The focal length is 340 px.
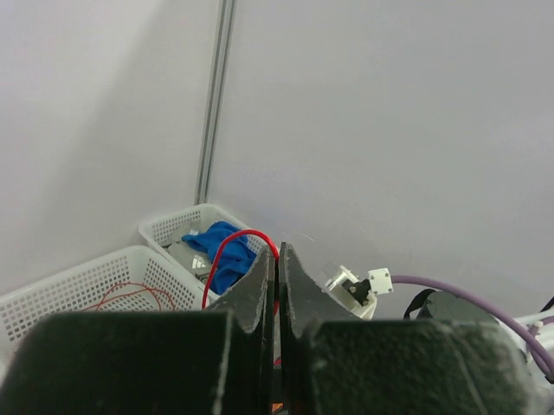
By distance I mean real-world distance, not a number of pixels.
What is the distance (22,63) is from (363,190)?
26.69 inches

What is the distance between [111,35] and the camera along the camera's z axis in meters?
0.62

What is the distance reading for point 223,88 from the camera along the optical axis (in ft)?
2.96

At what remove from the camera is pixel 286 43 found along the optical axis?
30.55 inches

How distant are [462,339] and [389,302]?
0.88 metres

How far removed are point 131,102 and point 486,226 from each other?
0.78 meters

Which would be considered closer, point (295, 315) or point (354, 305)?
point (295, 315)

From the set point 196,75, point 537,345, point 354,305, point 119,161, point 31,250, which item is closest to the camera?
point 354,305

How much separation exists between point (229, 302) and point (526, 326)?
458mm

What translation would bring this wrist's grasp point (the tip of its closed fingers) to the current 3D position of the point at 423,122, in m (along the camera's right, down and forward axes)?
(0.287, -0.193, 0.530)

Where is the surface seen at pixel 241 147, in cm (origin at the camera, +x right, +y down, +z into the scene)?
(-11.0, -16.9, 93.2)

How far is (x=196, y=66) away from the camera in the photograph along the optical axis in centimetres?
82.6

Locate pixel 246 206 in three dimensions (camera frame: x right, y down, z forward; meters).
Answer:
(-0.104, -0.008, 0.988)

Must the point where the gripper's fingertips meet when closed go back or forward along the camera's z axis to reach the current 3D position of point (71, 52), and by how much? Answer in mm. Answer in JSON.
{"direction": "forward", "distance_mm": 427}

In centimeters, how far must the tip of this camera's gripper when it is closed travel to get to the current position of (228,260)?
72.1

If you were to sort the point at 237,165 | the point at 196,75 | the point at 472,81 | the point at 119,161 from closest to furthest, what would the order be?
1. the point at 472,81
2. the point at 119,161
3. the point at 196,75
4. the point at 237,165

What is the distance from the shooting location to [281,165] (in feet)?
2.90

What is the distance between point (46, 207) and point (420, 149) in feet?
2.48

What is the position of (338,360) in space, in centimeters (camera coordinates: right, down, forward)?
(0.5, 1.4, 3.1)

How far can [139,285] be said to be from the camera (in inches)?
32.38

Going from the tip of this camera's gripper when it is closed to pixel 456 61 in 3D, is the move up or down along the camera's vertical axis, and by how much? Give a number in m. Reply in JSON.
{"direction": "up", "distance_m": 0.290}

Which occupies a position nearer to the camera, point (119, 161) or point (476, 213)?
point (476, 213)

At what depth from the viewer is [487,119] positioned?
0.62 metres

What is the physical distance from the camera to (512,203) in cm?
64.3

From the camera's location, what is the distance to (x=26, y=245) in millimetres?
651

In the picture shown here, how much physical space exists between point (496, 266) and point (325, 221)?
383 mm

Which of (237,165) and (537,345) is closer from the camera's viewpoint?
(537,345)
